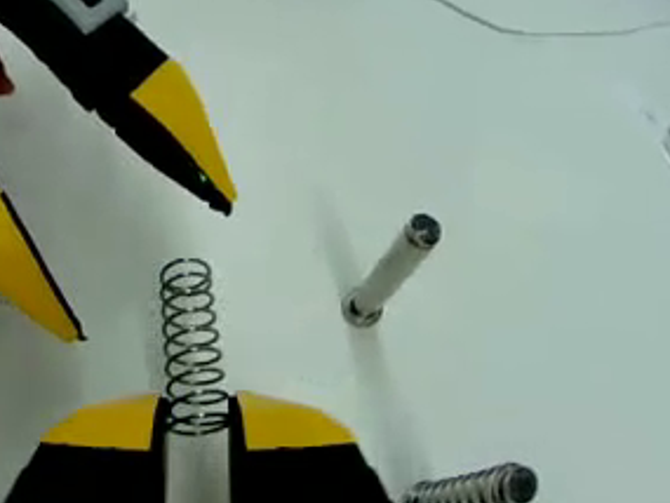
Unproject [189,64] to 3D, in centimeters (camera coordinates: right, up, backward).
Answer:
(-7.6, 10.0, -24.4)

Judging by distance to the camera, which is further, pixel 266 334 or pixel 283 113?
pixel 283 113

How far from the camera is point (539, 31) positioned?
389 mm

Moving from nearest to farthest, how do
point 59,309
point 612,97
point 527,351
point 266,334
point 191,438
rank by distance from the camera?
1. point 59,309
2. point 191,438
3. point 266,334
4. point 527,351
5. point 612,97

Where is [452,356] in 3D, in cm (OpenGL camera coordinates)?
(5.0, -4.4, -20.0)

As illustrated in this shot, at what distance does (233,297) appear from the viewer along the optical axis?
18.5cm

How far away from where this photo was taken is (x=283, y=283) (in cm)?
19.4

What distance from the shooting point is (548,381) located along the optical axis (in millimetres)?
207

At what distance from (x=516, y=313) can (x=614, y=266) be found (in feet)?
0.295

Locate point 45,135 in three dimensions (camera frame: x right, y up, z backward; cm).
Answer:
(-13.1, 5.1, -19.4)

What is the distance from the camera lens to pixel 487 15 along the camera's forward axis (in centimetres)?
37.5

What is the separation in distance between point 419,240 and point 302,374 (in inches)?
2.57

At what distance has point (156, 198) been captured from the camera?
19.6cm

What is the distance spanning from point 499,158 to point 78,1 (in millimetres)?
232

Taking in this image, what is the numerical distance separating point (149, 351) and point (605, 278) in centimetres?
23.5

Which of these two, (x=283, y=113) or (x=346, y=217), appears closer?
(x=346, y=217)

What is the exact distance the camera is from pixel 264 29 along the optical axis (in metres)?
0.278

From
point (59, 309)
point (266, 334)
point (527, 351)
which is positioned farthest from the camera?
point (527, 351)

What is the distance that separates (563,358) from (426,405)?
7.9 cm

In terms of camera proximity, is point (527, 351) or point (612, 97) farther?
point (612, 97)

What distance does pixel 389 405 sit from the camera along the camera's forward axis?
0.594ft

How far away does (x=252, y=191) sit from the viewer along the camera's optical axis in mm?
213
